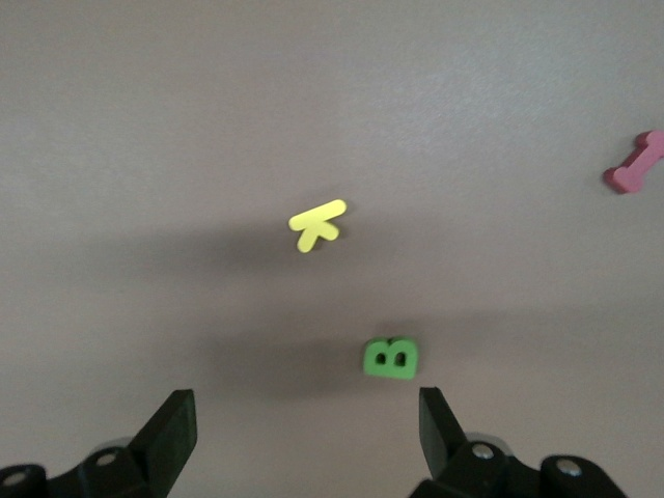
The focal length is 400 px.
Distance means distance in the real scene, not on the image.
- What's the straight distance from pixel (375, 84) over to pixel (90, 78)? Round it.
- 16 centimeters.
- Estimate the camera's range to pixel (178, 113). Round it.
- 23 centimeters.
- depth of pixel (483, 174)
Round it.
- 22 centimeters.
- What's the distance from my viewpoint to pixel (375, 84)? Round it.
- 22 centimeters.
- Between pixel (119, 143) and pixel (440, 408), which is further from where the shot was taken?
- Pixel (119, 143).
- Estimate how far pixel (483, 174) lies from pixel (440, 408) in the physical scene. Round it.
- 14 centimeters.
